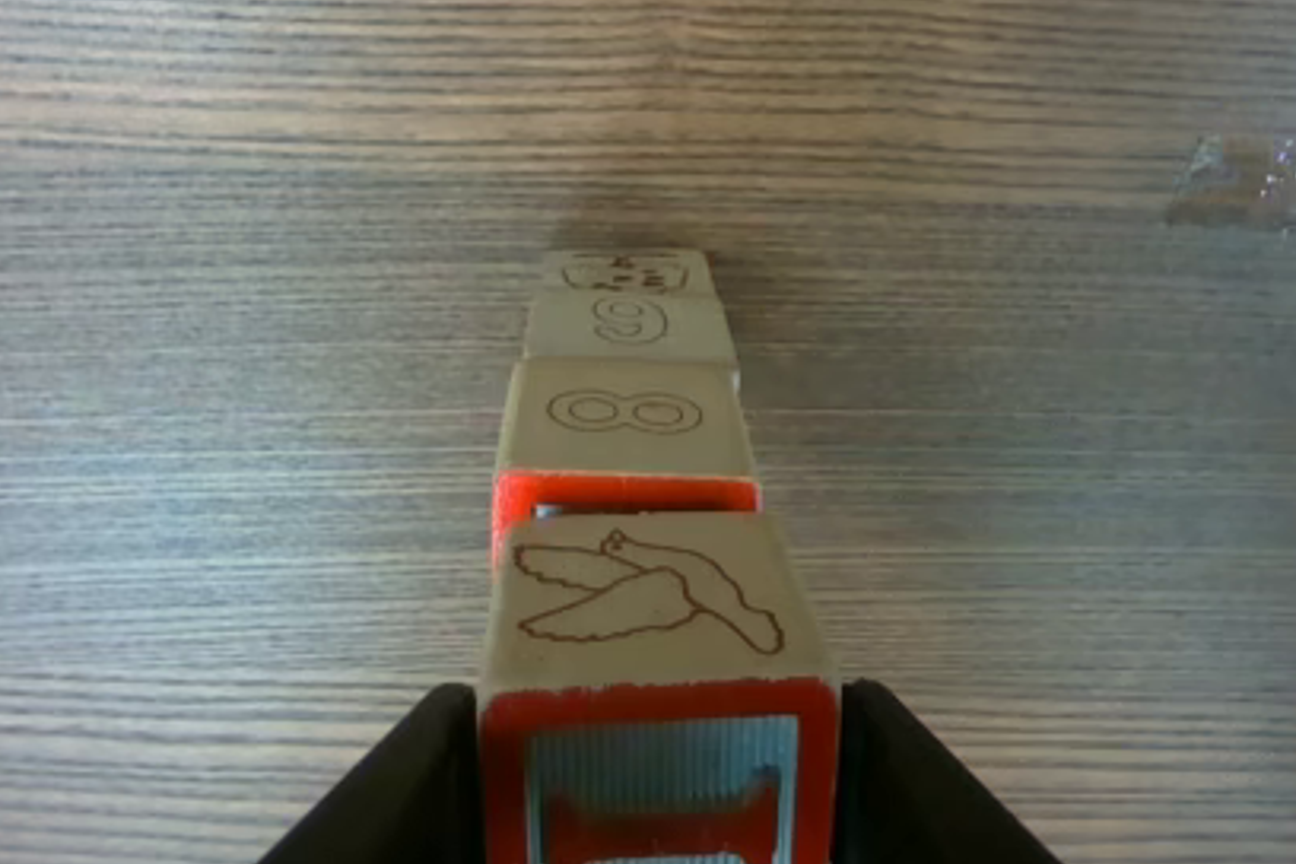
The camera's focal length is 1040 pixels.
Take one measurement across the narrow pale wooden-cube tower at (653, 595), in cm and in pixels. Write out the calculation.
Actual size: about 2.8 cm
Opposite edges: (493, 595), (802, 595)
Size in pixels = 802 - 493 = 309 px
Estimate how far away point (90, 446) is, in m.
0.209
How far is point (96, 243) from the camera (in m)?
0.191
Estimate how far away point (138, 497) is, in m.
0.214
